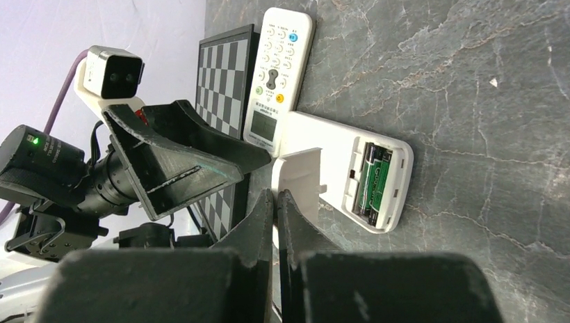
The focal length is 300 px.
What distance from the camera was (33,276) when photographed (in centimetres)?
39.6

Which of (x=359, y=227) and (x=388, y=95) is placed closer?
(x=388, y=95)

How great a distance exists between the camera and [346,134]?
7.50 inches

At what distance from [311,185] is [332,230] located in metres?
0.086

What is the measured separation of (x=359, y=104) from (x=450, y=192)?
0.085 m

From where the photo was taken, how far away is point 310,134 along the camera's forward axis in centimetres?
22.7

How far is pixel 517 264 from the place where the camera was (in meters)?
0.120

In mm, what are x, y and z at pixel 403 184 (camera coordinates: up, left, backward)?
(-12, -63, -161)

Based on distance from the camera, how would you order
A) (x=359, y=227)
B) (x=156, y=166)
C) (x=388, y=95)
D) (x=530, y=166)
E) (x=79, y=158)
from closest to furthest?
(x=530, y=166) < (x=388, y=95) < (x=359, y=227) < (x=156, y=166) < (x=79, y=158)

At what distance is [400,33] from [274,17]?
5.49 inches

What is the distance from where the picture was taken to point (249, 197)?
39.2 centimetres

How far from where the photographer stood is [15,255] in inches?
12.41

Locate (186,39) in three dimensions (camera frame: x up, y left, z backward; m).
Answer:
(0.295, 0.238, -0.721)

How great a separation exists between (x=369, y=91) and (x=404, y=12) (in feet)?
0.159

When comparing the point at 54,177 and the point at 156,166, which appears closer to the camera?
the point at 156,166

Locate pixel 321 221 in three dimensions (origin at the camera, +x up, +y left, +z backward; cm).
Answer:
(-4.9, -2.9, -24.4)

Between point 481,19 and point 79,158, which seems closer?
point 481,19

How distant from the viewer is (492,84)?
0.425 feet

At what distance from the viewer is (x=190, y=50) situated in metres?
0.730

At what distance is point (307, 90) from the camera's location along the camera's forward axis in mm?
266

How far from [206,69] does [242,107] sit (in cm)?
21.9

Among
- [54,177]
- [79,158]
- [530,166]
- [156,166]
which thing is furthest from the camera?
[79,158]

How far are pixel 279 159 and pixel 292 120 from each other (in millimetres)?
115
